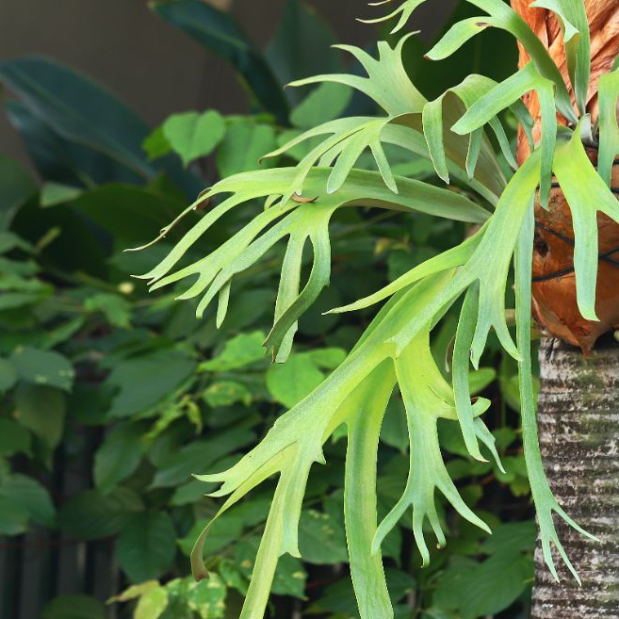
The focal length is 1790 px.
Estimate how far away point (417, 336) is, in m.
1.400
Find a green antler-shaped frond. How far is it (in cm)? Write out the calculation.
Position in the image: (291, 232)
Endpoints: (152, 283), (461, 194)
Size in the image = sqrt((461 - 152)**2 + (283 - 194)**2) = 322 px
Physical size ~ 27.0 cm
Depth = focal length * physical size / size in the image = 1790 * 27.0 / 322 = 150.1 cm
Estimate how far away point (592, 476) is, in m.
1.522
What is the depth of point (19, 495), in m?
2.396
